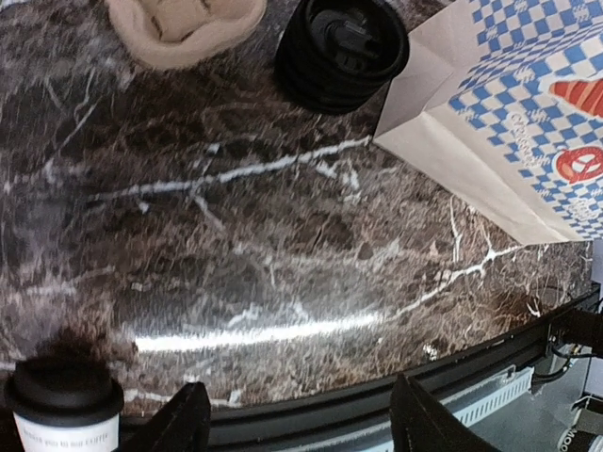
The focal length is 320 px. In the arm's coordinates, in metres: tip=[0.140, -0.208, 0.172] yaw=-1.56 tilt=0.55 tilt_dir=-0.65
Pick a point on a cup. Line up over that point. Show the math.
Cup: at (64, 414)
Where the gripper would land: (226, 298)
Offset right in the image ≈ -0.116 m
Offset up in the image ≈ -0.053 m
Image right, in the arm's axes = (cos(yaw), sin(yaw)) = (cos(-1.56), sin(-1.56)) = (0.011, -1.000)
Image up, in the arm's axes = (-sin(yaw), cos(yaw)) = (1.000, 0.011)
Move = offset right * image right + offset up * image up = -0.116 * (0.011, -1.000) + (-0.053) * (1.000, 0.011) = (-0.054, 0.115) m
New position = tip + move = (0.140, -0.208) + (-0.054, 0.115) = (0.086, -0.093) m
Distance to move = sqrt((-0.054)^2 + 0.115^2) = 0.127 m
Lined up before moving (within 0.02 m)? 0.127 >= 0.02, so no
